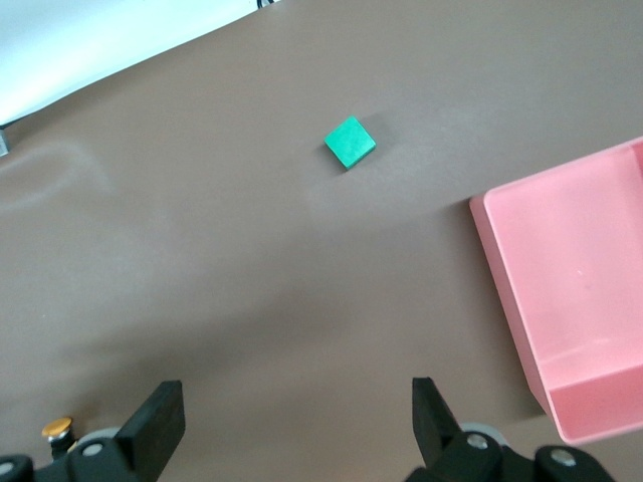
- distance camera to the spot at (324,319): 0.580 m
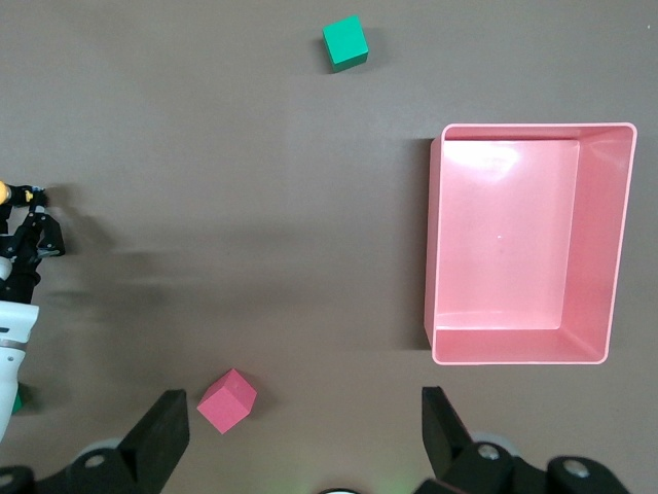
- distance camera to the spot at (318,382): 0.672 m
